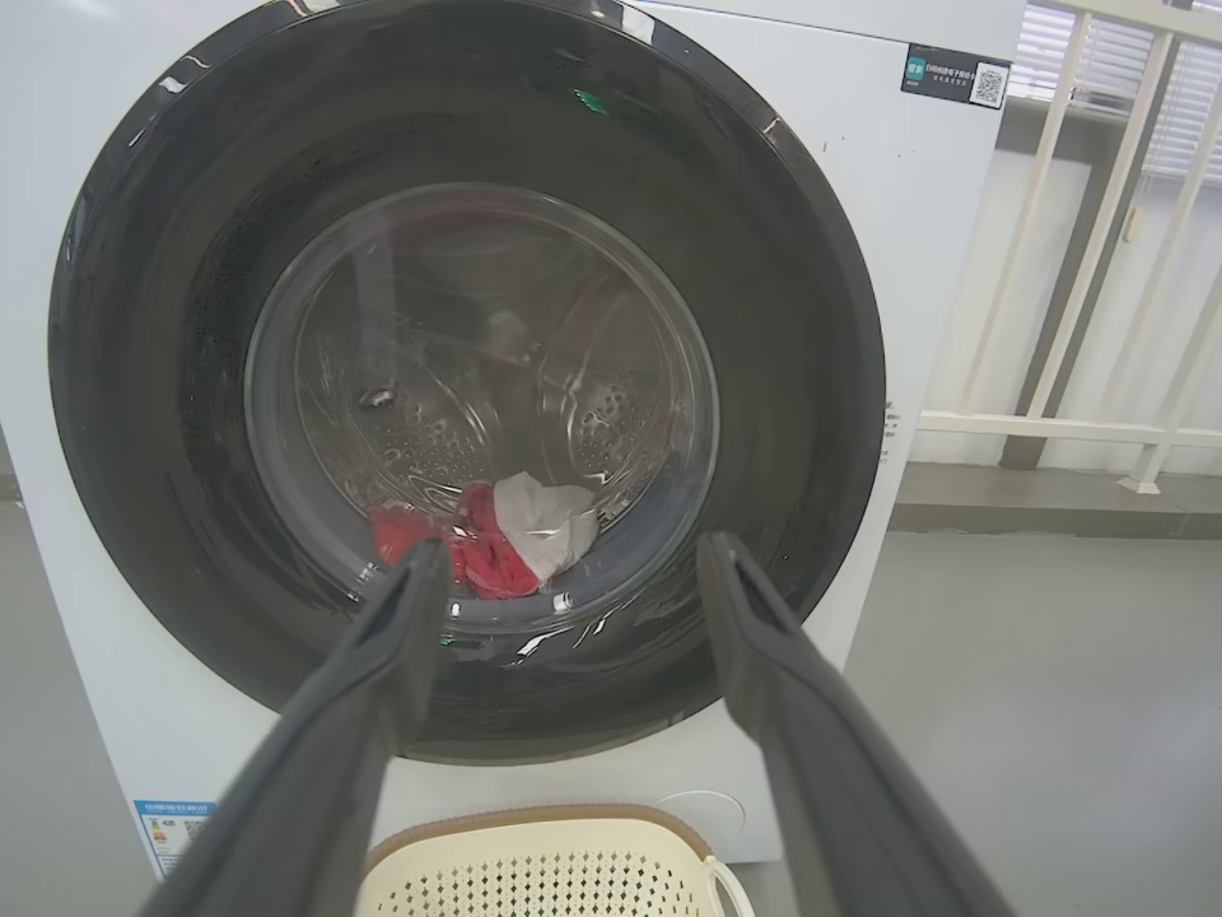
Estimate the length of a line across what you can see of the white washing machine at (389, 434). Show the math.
Real size ≈ 57.7 cm
Edges: (5, 434), (909, 434)
Size in the image = 909 − 5 = 904 px
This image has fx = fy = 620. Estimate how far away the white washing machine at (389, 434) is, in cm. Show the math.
Depth = focal length × real size / size in the image = 620 × 57.7 / 904 = 39.6 cm
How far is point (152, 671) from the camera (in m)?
0.432
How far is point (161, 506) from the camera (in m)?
0.363
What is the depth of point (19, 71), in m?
0.295
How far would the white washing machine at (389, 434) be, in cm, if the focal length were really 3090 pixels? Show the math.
Depth = focal length × real size / size in the image = 3090 × 57.7 / 904 = 197.2 cm
